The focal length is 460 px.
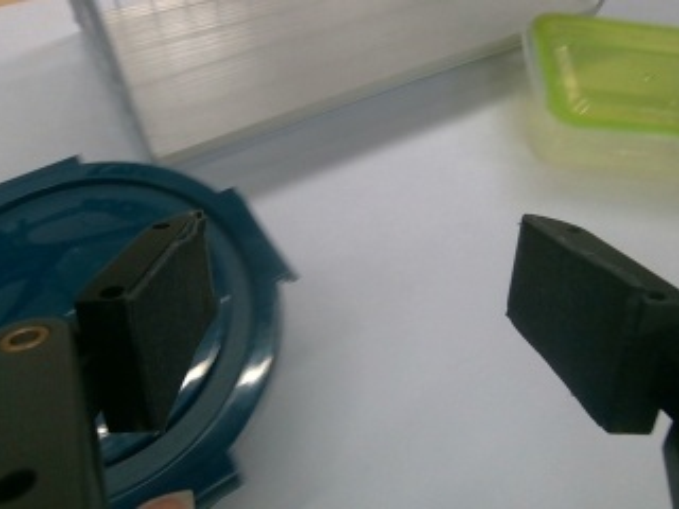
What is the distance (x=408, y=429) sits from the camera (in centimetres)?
22.2

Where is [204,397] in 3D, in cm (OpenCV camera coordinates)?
(-4.8, 5.0, 16.1)

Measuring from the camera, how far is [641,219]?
0.303 meters

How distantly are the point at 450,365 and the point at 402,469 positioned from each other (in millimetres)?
58

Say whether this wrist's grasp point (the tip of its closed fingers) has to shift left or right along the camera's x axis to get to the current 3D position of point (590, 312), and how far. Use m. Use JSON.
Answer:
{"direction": "right", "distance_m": 0.043}

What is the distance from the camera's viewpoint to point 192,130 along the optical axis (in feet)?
0.937

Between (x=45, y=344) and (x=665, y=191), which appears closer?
(x=45, y=344)

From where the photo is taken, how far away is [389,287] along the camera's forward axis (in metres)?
0.259

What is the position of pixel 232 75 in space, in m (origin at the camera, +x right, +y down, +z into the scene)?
(-0.074, -0.123, 0.314)

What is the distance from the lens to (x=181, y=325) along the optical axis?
0.297 ft

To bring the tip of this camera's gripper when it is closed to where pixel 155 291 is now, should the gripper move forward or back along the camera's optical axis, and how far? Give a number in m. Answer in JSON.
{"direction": "back", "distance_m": 0.028}

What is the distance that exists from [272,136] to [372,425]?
19.1cm

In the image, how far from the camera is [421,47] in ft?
1.147

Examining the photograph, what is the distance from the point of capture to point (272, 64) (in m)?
0.324

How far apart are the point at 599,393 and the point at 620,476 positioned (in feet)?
0.603

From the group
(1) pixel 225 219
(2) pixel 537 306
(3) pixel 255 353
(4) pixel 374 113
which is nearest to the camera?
(2) pixel 537 306

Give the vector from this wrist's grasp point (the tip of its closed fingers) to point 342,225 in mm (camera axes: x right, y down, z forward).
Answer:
(-1, -13, 168)

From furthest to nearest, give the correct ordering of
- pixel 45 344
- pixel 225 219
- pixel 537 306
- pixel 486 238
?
pixel 486 238, pixel 225 219, pixel 537 306, pixel 45 344

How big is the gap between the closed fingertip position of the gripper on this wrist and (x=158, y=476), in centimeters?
10.6

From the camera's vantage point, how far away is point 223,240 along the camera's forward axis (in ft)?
0.635

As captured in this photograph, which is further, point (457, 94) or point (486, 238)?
point (457, 94)

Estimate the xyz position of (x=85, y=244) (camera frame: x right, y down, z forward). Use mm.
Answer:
(-107, -4, 192)

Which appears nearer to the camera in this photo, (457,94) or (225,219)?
(225,219)

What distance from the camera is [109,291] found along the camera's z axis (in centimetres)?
7.5

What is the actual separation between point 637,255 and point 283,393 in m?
0.232

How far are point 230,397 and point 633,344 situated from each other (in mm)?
128
